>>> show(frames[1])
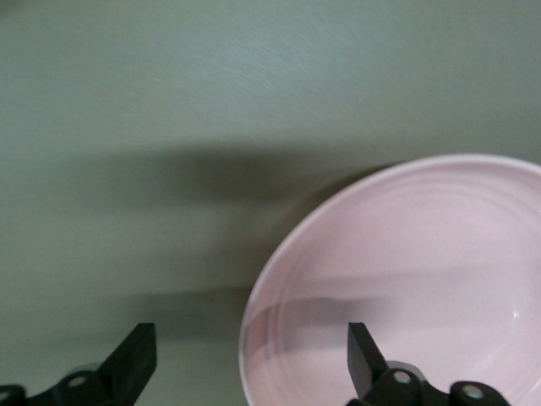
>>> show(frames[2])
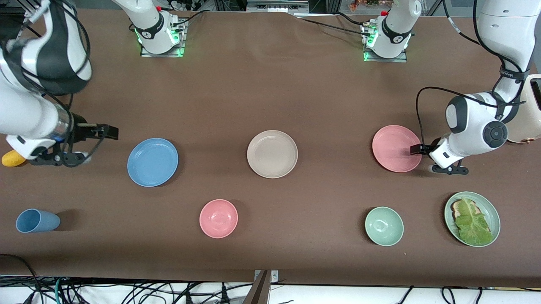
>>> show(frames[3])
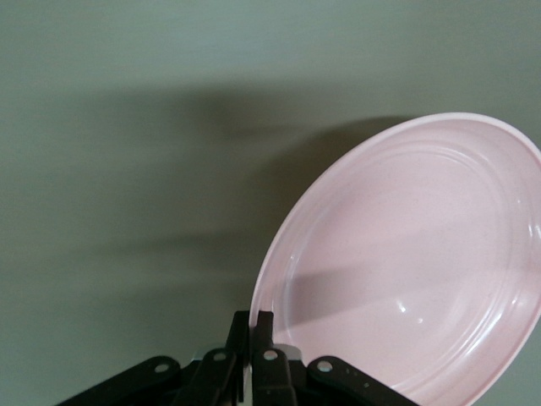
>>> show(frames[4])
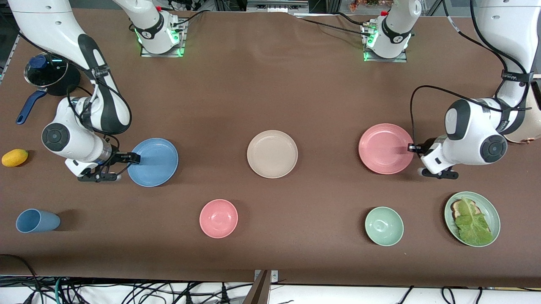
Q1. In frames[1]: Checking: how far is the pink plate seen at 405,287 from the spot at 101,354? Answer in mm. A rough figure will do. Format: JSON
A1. {"answer_mm": 172}

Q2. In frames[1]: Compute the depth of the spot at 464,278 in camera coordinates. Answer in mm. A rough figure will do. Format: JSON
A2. {"answer_mm": 174}

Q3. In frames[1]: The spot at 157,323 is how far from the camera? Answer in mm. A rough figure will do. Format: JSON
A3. {"answer_mm": 178}

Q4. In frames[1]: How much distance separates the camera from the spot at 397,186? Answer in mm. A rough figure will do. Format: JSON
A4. {"answer_mm": 156}

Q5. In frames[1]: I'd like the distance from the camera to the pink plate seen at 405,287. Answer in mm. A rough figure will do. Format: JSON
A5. {"answer_mm": 175}

